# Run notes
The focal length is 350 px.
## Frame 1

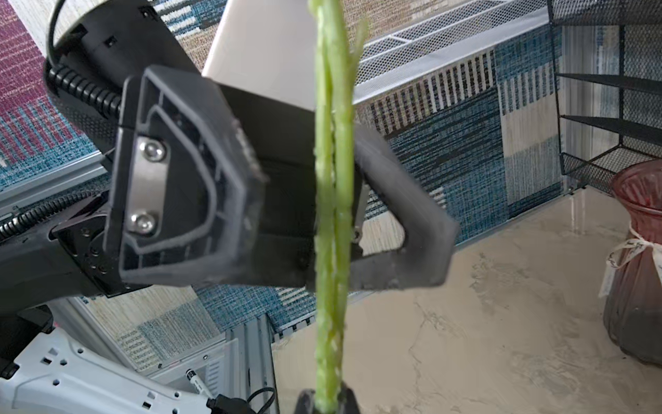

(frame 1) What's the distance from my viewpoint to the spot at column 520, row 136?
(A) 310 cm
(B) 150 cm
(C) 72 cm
(C)
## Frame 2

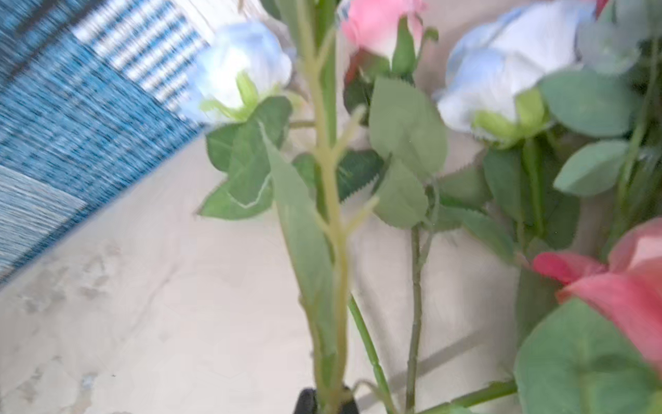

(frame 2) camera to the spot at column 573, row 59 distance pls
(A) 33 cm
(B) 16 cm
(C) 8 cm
(B)
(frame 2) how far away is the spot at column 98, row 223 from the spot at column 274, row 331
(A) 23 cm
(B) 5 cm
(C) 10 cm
(A)
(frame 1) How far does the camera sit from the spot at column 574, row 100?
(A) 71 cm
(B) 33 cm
(A)
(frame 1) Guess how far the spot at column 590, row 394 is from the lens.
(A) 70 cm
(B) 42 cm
(B)
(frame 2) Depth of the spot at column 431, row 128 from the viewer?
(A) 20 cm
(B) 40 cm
(A)
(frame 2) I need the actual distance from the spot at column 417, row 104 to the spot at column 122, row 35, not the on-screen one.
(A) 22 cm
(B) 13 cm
(A)
